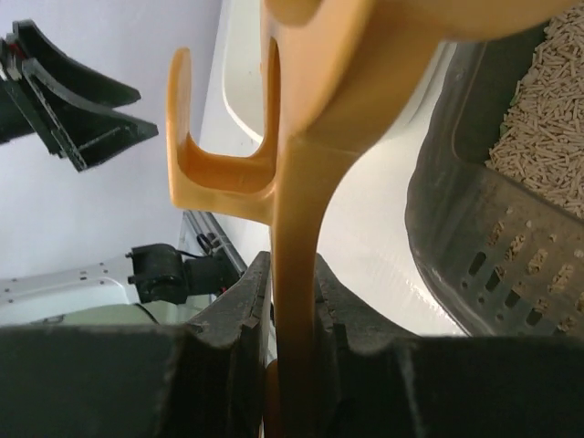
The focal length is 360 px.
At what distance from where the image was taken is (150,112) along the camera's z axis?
0.741 m

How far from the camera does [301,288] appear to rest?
0.088 m

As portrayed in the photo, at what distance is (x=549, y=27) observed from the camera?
0.577ft

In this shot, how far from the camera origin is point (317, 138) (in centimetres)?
6.9

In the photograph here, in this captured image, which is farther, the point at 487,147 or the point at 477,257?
the point at 487,147

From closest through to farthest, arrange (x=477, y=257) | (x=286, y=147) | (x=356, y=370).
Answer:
(x=356, y=370), (x=286, y=147), (x=477, y=257)

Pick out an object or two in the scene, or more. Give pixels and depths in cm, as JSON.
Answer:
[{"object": "yellow scoop", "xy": [297, 182], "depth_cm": 7.7}]

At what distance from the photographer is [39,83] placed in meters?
0.293

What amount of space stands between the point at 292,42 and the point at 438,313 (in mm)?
234

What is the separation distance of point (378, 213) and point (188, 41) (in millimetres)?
602

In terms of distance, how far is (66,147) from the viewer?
326 mm

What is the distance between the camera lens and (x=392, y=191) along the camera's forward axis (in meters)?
0.297

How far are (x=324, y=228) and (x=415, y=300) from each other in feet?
0.435

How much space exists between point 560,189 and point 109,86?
17.25 inches

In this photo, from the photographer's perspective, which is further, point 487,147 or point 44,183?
point 44,183

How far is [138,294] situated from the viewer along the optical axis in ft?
1.725

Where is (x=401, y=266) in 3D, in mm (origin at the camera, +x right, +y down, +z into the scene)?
(86, 39, 288)

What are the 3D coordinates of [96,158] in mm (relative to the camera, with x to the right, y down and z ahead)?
(-195, -60, 348)
